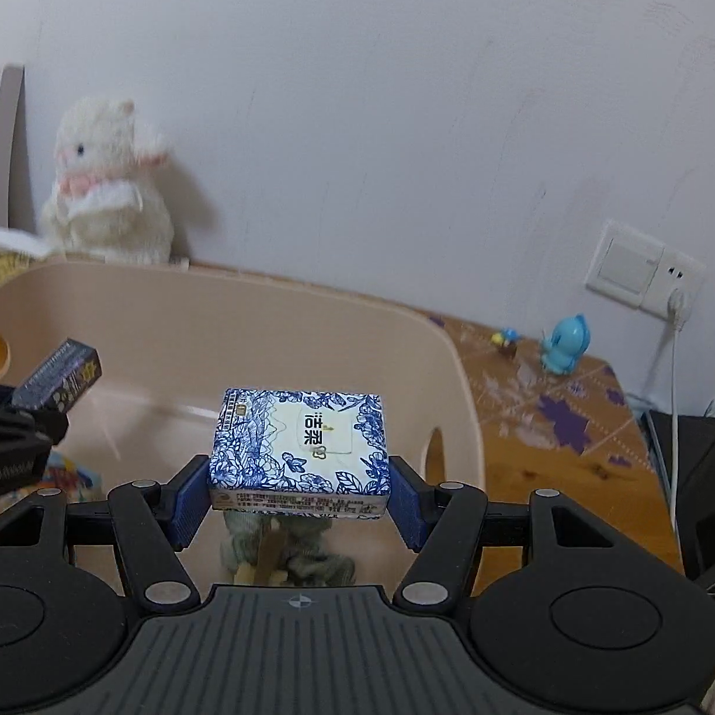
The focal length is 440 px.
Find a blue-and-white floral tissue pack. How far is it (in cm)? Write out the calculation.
Location: (290, 452)
Edges: (212, 448), (387, 457)
Size in pixels = √((387 - 212)² + (457 - 448)²) = 175 px
Physical size ≈ 5.4 cm
Distance from the camera = focal length × physical size / size in pixels = 440 × 5.4 / 175 = 13.6 cm
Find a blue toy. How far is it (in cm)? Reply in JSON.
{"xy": [569, 342], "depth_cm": 41.2}
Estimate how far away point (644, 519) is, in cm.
28.1
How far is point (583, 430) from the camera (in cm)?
36.7
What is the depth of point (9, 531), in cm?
7.0
